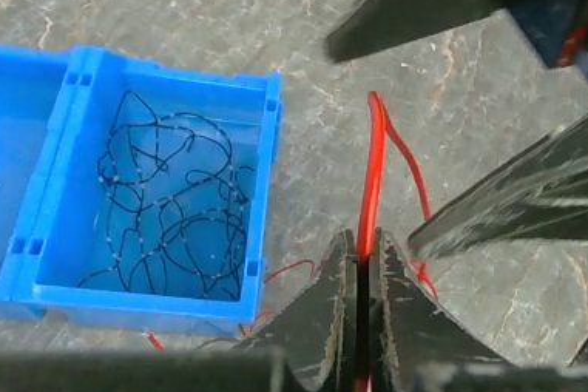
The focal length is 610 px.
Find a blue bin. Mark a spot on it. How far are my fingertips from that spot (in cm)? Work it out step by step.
Where the fingertips would meet: pixel (364, 246), depth ≈ 14.9 cm
Blue bin: pixel (153, 253), depth ≈ 51.0 cm
Forward = object depth - fingertip depth = 51.0 - 14.9 = 36.1 cm
Right of the fingertips ≈ -18.4 cm
Down from the fingertips ≈ 5.4 cm
Straight-line distance = √(forward² + right² + down²) = √(36.1² + (-18.4)² + 5.4²) = 40.9 cm
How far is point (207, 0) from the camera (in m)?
0.66
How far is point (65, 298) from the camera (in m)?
0.38
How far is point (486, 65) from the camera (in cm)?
69.7
